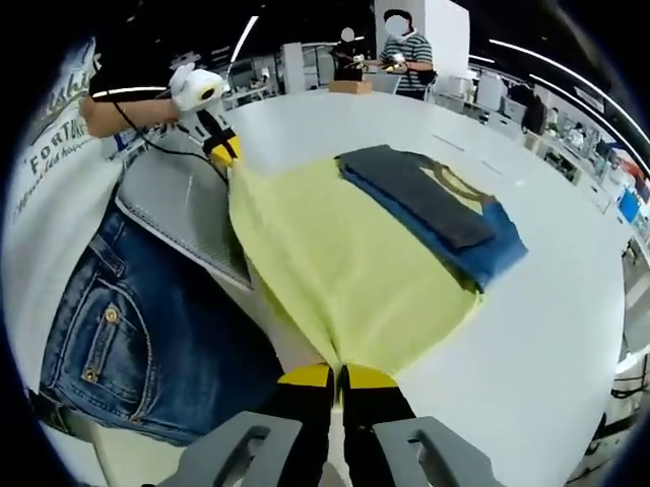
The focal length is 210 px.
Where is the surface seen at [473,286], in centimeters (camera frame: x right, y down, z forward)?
(14.9, 2.6, 19.5)

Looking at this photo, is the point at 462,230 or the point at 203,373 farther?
the point at 462,230

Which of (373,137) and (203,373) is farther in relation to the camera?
(373,137)

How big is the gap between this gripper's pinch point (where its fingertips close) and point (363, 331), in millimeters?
50

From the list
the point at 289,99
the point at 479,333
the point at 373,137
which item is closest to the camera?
the point at 479,333

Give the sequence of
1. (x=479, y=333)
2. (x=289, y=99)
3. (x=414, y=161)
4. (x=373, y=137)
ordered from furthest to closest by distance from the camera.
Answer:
1. (x=289, y=99)
2. (x=373, y=137)
3. (x=414, y=161)
4. (x=479, y=333)

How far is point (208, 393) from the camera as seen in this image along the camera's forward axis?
0.484 ft

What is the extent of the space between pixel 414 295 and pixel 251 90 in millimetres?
5734

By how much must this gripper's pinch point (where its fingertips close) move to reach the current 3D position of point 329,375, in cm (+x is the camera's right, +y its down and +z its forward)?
(-1.3, -0.1, -3.6)

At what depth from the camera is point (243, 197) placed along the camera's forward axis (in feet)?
0.757

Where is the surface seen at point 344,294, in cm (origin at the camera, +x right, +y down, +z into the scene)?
(1.0, 3.0, 19.9)

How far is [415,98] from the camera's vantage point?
1189 millimetres

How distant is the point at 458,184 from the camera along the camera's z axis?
31.6 centimetres

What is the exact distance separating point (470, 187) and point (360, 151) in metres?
0.225

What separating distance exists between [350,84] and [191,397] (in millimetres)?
1601

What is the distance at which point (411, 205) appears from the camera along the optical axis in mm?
275

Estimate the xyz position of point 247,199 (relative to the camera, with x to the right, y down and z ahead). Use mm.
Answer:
(-101, -73, 229)

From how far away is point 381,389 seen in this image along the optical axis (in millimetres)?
79

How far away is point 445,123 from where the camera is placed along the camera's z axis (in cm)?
61.6

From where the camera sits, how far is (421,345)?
165 mm

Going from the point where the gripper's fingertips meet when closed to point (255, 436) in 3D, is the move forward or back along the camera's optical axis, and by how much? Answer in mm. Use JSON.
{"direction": "back", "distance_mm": 82}

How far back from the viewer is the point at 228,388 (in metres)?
0.169

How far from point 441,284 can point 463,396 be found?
114 mm

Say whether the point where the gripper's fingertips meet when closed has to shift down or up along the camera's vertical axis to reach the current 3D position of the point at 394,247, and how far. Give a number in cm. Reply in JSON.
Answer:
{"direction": "up", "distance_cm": 7.2}

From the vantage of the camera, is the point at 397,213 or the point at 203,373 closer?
the point at 203,373

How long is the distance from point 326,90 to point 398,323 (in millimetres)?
1809

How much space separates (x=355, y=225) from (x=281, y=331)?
152 millimetres
